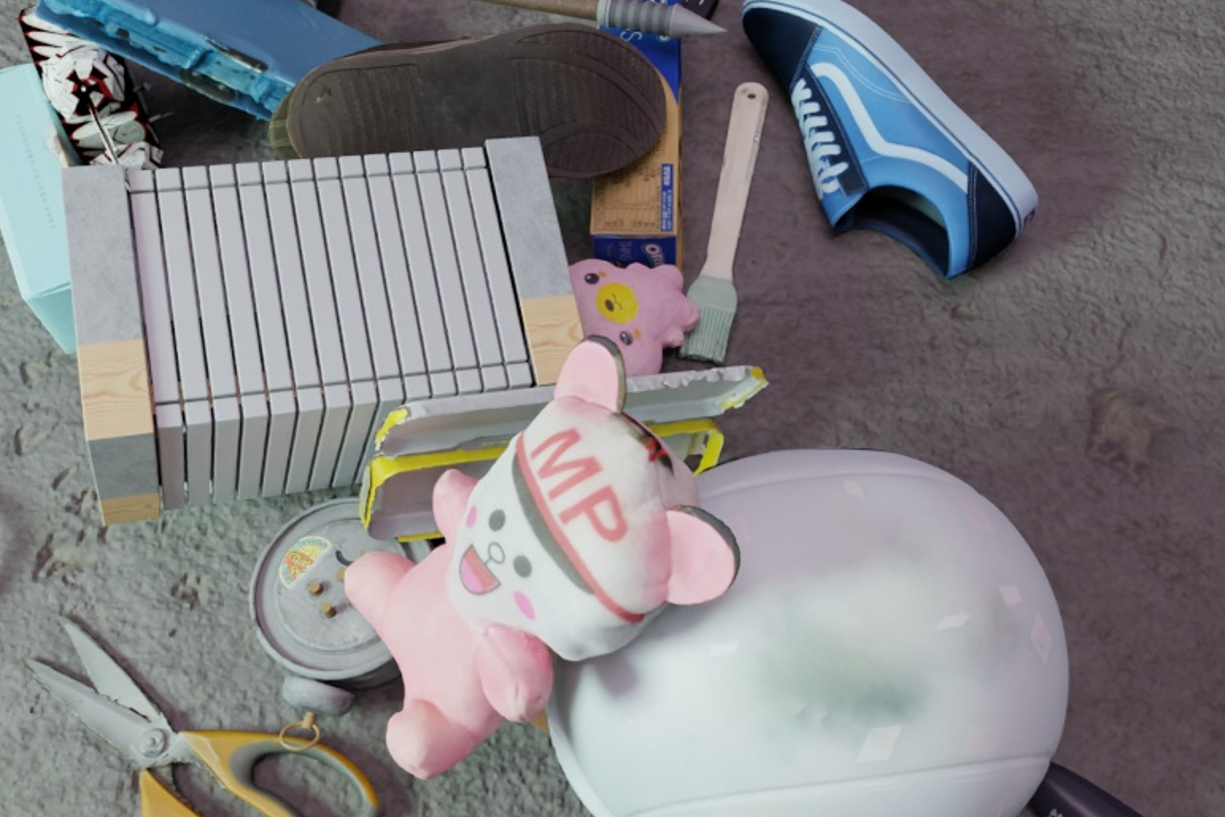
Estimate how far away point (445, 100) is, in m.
0.84
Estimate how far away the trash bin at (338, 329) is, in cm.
79.3
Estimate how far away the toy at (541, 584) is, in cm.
69.3
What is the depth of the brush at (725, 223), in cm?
94.4
